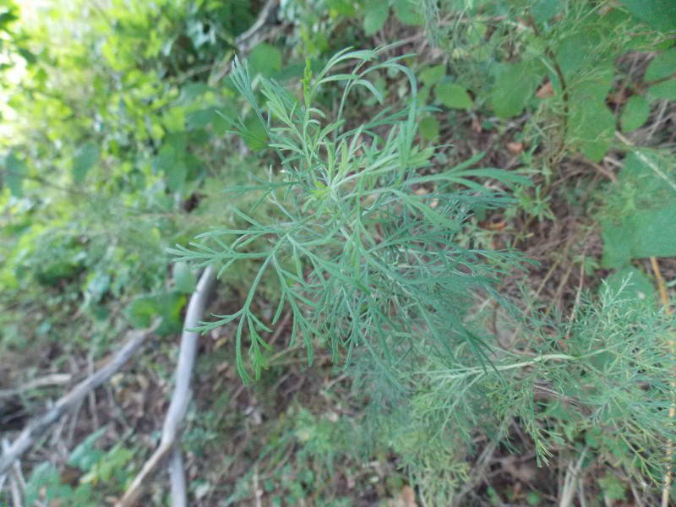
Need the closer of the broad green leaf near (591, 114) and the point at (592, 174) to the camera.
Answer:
broad green leaf near (591, 114)
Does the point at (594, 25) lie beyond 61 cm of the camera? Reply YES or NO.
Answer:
NO.
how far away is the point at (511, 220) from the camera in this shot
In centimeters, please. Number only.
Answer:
50.2
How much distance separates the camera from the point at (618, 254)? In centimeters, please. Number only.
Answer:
38.4
